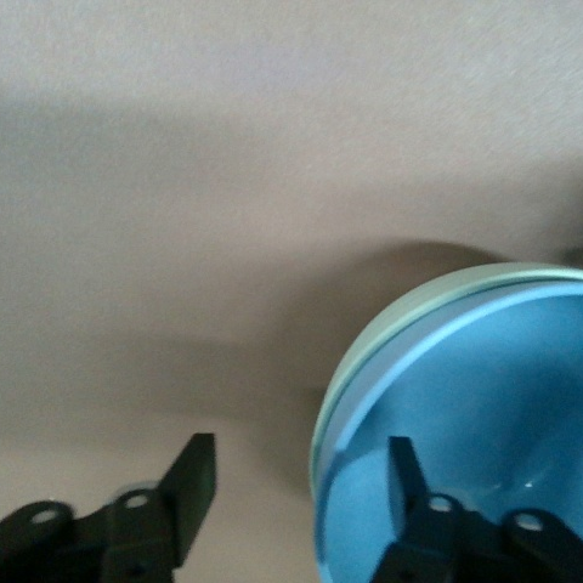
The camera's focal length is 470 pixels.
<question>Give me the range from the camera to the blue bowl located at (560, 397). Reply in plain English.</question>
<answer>About 19.1 centimeters.</answer>
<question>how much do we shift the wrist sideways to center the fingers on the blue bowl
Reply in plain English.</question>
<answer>My estimate is 10.4 centimeters to the right.</answer>
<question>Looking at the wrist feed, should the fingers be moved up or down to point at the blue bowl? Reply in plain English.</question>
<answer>Move the hand up.</answer>
